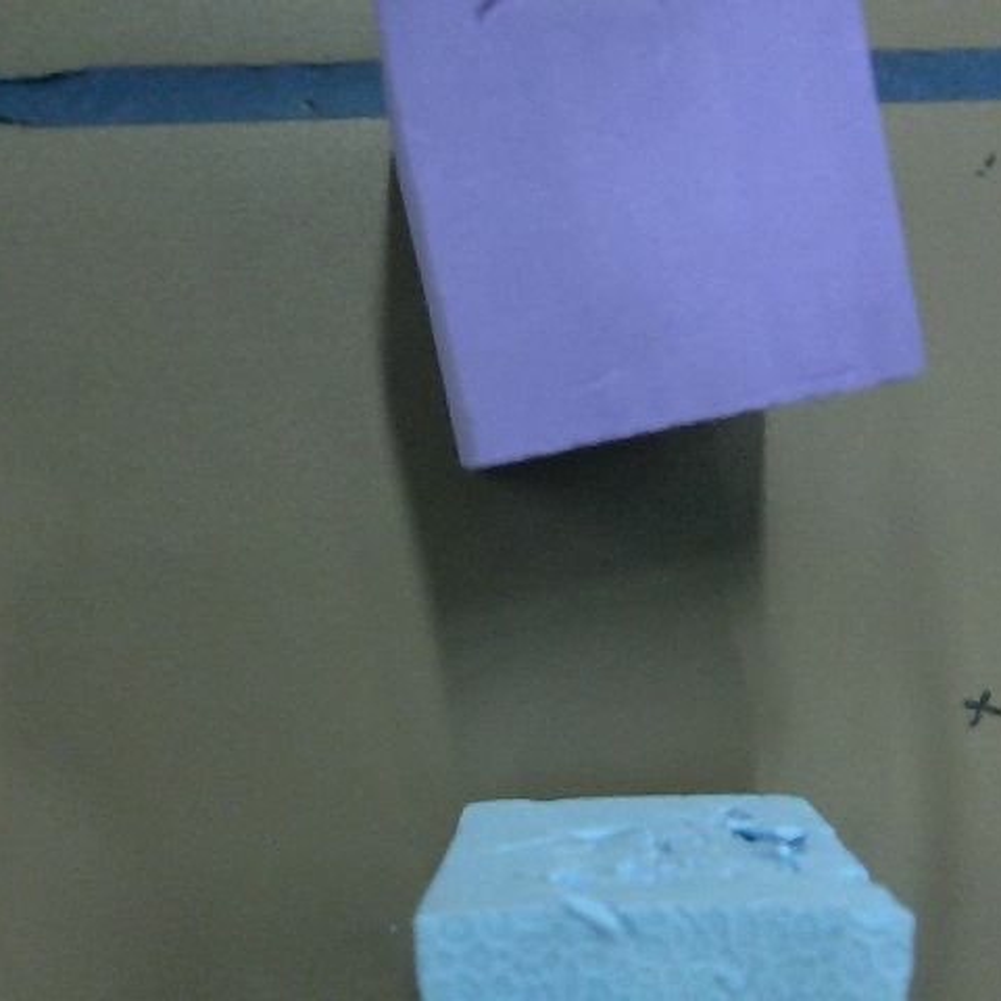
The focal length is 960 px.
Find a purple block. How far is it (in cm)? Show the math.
Position in the image: (651, 186)
Endpoints: (413, 237), (884, 150)
Apparent size = √((884 − 413)² + (237 − 150)²) = 479 px
True size ≈ 6.0 cm
Distance = focal length × true size / apparent size = 960 × 6.0 / 479 = 12.0 cm
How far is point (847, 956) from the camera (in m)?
0.111
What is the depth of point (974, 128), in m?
0.186
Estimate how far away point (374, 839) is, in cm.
17.5
